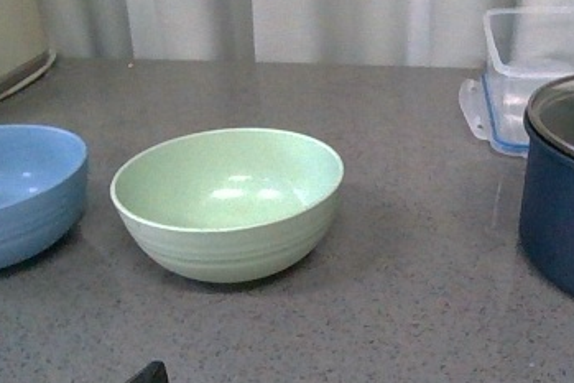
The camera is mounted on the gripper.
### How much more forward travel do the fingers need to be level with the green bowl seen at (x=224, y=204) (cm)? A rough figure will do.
Roughly 32 cm

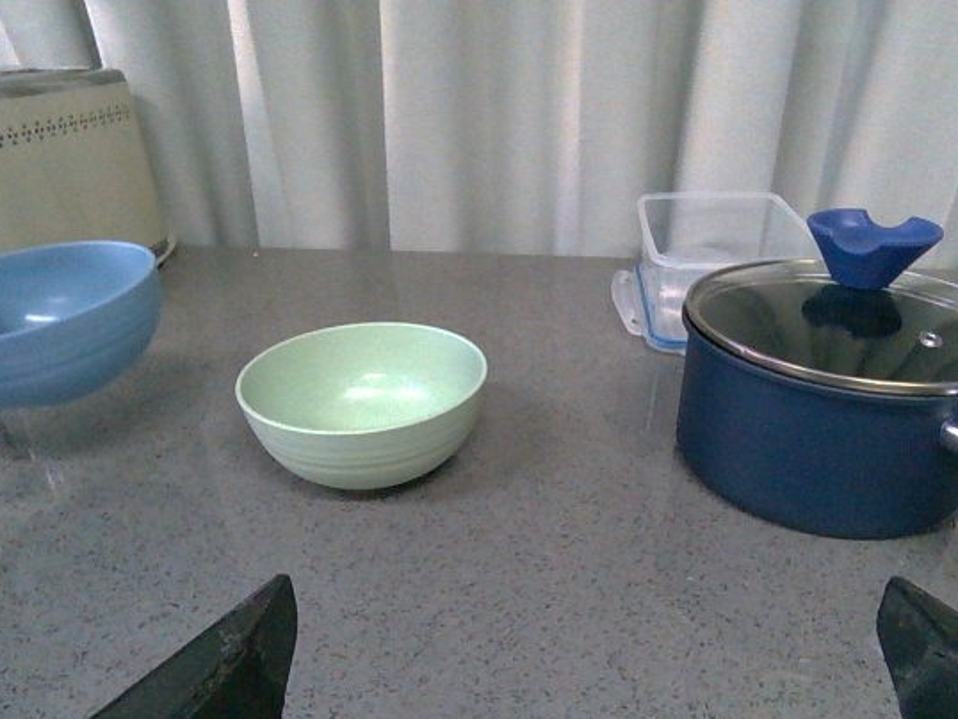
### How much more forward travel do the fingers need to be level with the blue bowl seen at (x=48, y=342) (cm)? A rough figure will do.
Roughly 26 cm

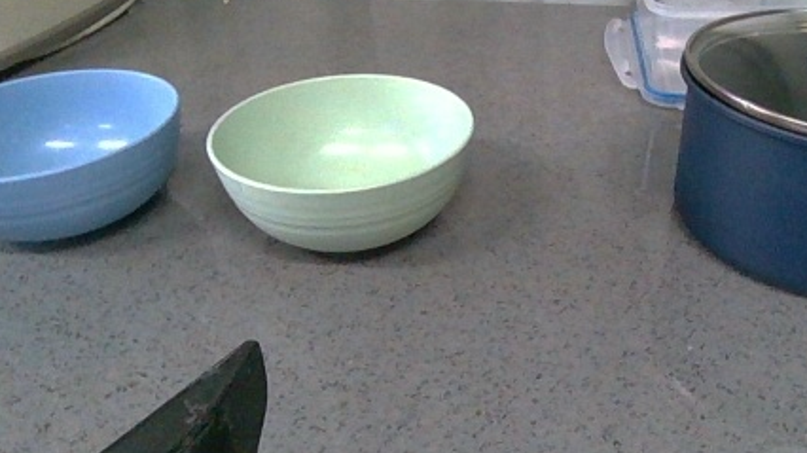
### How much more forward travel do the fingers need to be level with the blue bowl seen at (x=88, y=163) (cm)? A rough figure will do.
Roughly 24 cm

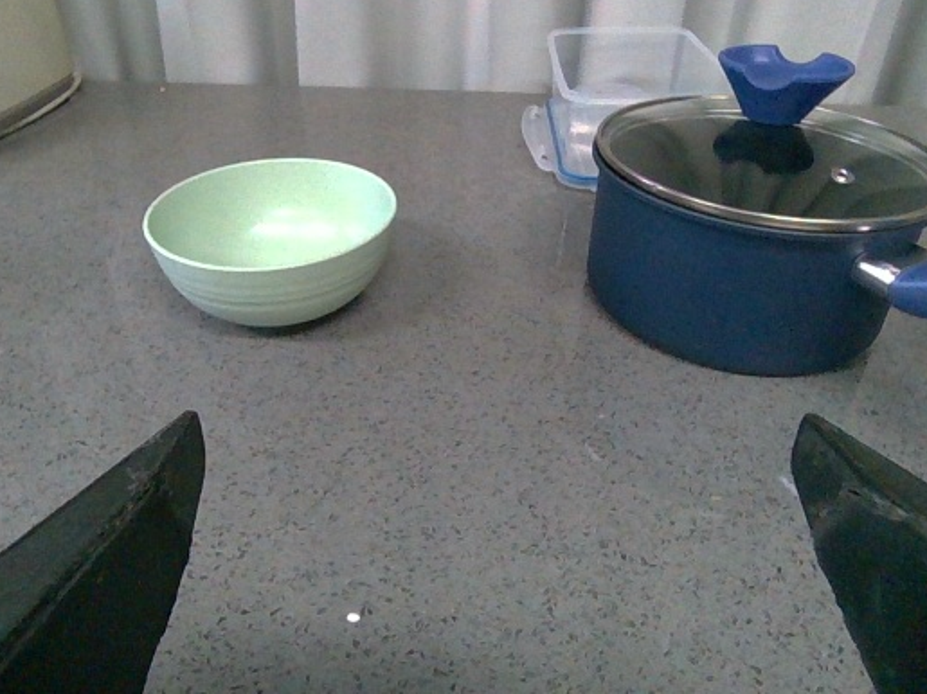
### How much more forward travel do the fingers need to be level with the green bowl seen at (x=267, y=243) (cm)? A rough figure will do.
Roughly 32 cm

